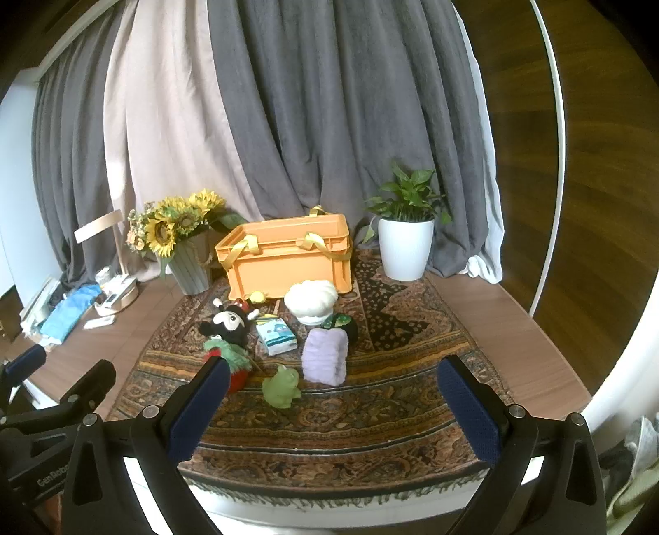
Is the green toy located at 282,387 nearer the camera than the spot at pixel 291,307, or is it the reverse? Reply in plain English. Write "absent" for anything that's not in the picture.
Of the green toy located at 282,387 and the spot at pixel 291,307, the shallower in depth is the green toy located at 282,387.

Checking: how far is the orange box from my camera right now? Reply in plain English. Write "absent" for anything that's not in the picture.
The camera is separated from the orange box by 54.5 cm.

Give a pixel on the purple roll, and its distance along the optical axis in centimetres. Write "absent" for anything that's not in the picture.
325,356, 34.5 cm

